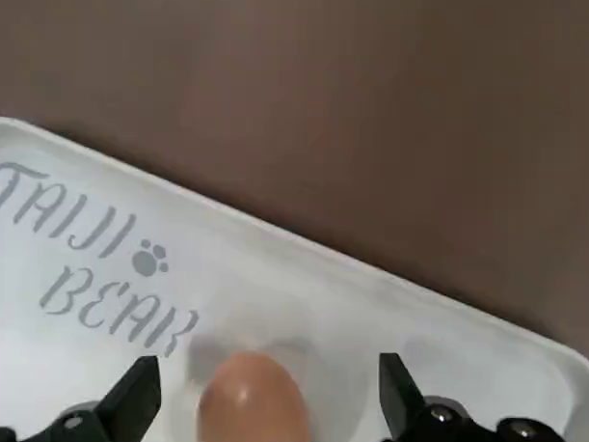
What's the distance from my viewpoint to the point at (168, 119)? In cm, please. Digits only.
16.8
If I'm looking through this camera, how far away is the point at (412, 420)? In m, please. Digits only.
0.098
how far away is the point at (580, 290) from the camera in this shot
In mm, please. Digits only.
173
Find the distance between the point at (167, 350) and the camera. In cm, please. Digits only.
16.2
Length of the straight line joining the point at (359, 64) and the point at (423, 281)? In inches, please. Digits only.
4.1
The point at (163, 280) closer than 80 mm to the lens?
Nope.
